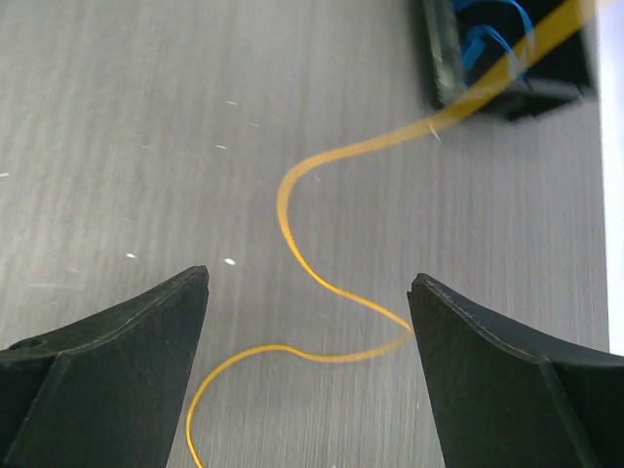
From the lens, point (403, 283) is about 334 millimeters away.
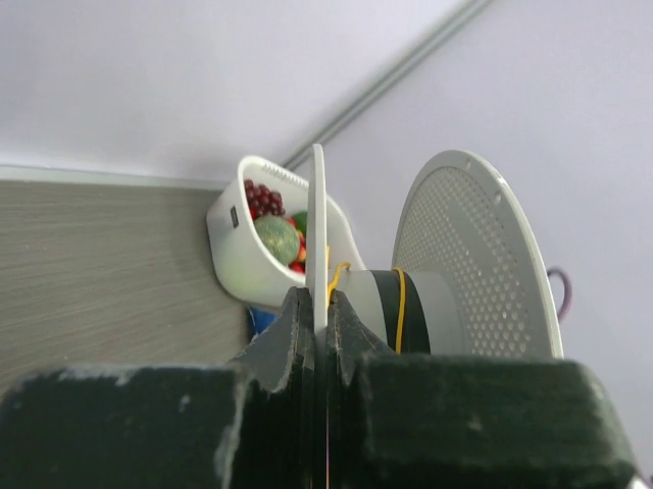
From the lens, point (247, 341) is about 725 millimeters away.
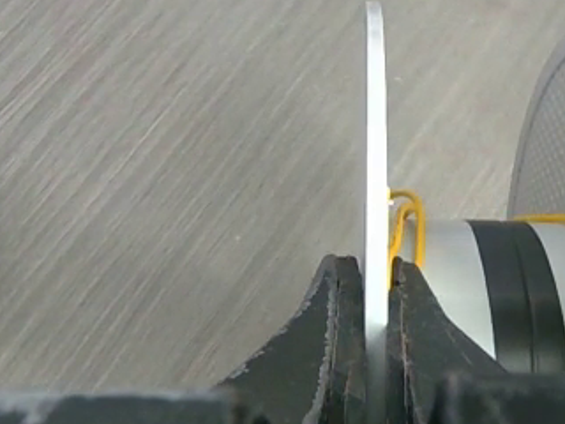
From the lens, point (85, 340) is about 409 millimeters away.
